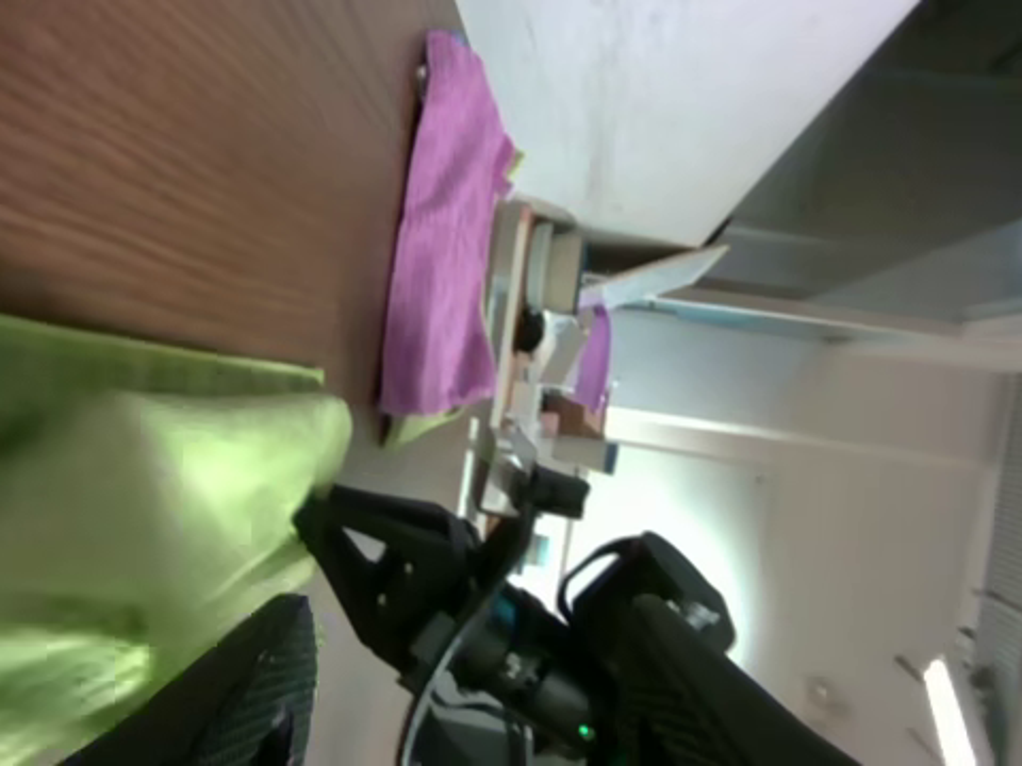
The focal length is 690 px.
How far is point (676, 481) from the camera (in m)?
3.454
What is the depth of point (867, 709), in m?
3.384
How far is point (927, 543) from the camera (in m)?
3.285
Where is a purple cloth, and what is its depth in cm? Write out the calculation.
Pixel: (448, 235)
Edges: (435, 412), (463, 43)
Apparent size = sqrt((463 - 435)^2 + (412 - 43)^2) = 370 px
Physical size ≈ 29.4 cm
Distance = focal length * physical size / apparent size = 690 * 29.4 / 370 = 54.8 cm
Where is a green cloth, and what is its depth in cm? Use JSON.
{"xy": [60, 543], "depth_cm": 18.4}
